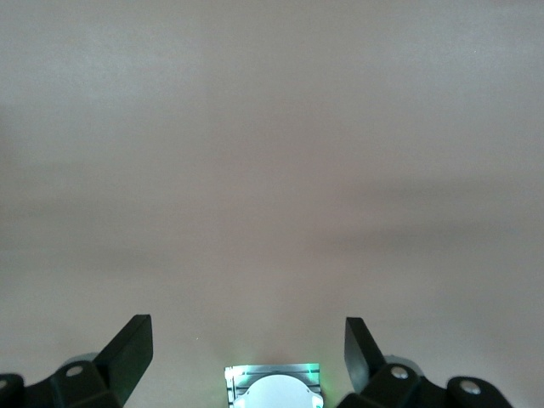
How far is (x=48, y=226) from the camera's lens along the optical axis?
574mm

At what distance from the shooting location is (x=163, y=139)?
0.535 meters

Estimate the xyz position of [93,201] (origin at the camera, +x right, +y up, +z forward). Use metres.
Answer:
(-0.311, 0.007, 0.562)

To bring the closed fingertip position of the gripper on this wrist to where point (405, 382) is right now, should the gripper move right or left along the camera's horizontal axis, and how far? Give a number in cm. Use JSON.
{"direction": "right", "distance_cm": 5.1}

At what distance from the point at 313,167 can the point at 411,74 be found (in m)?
0.211

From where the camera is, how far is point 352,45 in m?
0.499

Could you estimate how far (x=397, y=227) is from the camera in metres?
0.582

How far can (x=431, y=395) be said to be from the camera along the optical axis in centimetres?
10.1

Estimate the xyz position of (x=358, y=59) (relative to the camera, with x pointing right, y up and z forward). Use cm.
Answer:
(13.0, 22.4, 50.5)

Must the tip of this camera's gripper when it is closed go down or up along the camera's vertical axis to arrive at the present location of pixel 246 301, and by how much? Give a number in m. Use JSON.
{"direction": "down", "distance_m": 0.121}

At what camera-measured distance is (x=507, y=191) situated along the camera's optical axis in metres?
0.565

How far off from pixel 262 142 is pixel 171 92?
0.162 m

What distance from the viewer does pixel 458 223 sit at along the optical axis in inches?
22.85

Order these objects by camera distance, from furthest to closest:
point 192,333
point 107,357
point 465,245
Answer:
point 192,333
point 465,245
point 107,357

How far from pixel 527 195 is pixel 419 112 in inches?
9.77

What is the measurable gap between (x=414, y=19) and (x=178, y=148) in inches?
16.31

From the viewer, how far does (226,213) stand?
22.46 inches

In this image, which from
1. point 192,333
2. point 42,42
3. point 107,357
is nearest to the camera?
point 107,357

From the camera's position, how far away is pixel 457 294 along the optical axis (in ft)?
2.033

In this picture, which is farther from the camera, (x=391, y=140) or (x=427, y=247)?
(x=427, y=247)

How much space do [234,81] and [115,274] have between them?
0.405 m

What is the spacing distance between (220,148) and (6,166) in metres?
0.361

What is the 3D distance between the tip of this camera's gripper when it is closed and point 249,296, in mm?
467

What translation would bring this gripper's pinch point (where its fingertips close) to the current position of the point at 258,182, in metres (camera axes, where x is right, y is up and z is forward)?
(-0.015, 0.098, 0.392)

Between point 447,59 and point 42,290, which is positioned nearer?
point 447,59

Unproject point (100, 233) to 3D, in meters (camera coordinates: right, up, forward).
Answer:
(-0.307, -0.050, 0.578)

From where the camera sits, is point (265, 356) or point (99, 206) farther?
point (265, 356)
